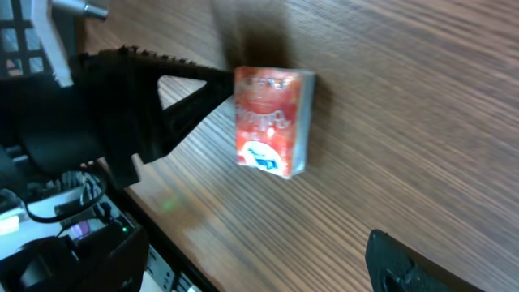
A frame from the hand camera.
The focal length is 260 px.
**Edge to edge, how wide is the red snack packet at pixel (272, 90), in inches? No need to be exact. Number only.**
2

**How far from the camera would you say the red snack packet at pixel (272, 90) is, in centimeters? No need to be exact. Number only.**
17

